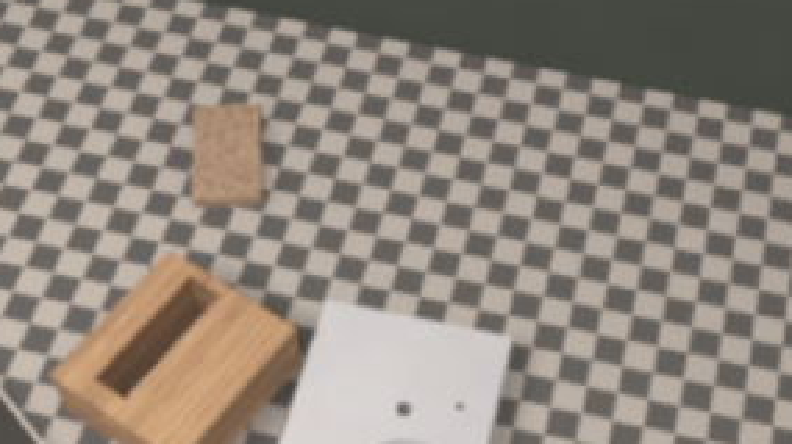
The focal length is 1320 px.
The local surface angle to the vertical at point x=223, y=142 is 90°.
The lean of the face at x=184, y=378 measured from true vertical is 90°.
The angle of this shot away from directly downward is 35°.
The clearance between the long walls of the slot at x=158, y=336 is 1.8cm.
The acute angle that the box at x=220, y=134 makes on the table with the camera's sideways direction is 87°.
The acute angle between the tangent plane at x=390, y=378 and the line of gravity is 90°.
